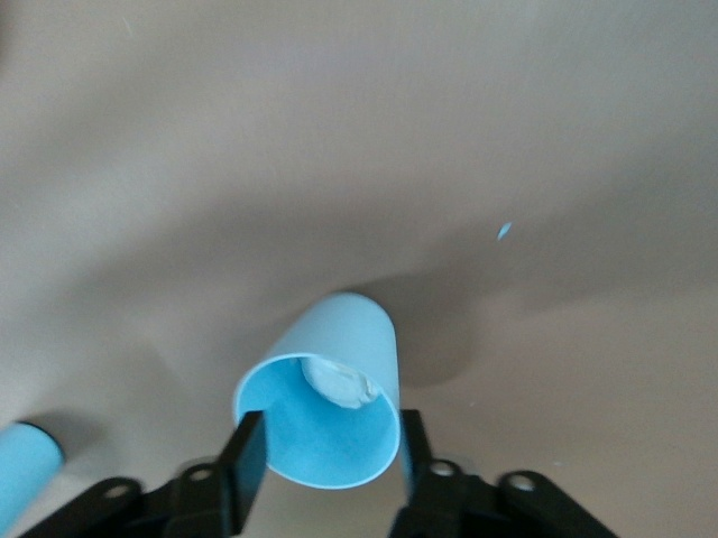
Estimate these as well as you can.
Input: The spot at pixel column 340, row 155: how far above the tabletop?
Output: 0.000 metres
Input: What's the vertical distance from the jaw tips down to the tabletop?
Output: 0.091 metres
